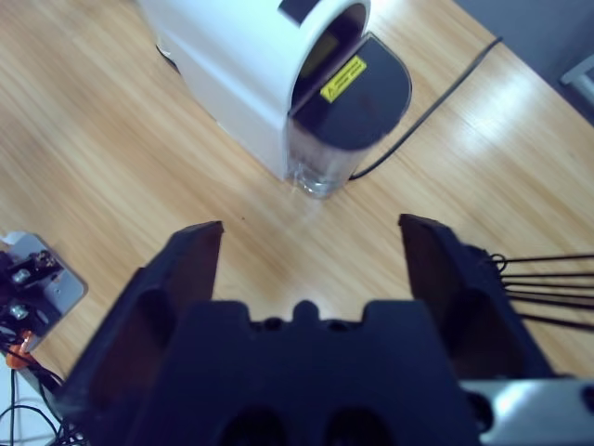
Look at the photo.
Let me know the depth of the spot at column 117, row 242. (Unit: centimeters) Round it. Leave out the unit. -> 36
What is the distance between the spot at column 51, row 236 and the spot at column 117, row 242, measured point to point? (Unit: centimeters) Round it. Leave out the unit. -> 9
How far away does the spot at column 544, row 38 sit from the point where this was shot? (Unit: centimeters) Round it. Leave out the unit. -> 136
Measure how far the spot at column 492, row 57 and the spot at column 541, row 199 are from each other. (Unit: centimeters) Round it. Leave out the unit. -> 24
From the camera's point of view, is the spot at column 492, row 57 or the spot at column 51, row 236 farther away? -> spot at column 492, row 57
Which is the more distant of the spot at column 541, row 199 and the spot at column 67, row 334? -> spot at column 541, row 199
